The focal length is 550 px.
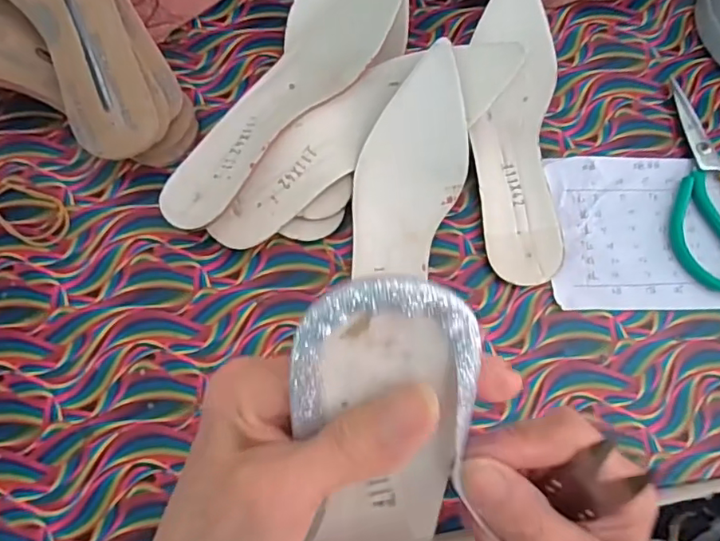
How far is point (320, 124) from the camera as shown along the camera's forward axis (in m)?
0.432

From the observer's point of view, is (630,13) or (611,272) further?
(630,13)

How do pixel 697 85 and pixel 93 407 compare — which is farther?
pixel 697 85

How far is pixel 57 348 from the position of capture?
1.375 ft

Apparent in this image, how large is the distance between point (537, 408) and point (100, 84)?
1.298ft

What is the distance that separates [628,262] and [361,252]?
8.21 inches

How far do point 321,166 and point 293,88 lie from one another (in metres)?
0.072

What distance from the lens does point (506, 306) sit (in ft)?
1.339

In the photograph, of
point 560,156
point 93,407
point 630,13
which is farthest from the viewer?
point 630,13

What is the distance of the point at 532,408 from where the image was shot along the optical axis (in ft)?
1.249

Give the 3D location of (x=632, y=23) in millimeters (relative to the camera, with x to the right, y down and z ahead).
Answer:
(256, -230, 491)

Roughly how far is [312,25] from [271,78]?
0.062m

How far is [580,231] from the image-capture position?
42.4 centimetres

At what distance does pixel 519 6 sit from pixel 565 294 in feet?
0.820

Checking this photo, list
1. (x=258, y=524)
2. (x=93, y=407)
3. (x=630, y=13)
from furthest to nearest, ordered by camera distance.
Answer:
1. (x=630, y=13)
2. (x=93, y=407)
3. (x=258, y=524)

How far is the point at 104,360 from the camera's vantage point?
0.413 metres

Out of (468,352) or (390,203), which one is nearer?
(468,352)

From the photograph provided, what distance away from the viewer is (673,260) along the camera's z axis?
1.356 ft

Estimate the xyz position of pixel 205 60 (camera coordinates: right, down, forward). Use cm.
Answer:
(-13.1, -18.3, 50.1)

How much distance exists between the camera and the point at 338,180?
0.430 metres

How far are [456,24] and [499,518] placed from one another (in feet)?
1.428

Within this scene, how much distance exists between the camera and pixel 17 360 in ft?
1.369

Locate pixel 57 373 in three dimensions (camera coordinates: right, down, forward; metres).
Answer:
(-0.207, 0.072, 0.411)
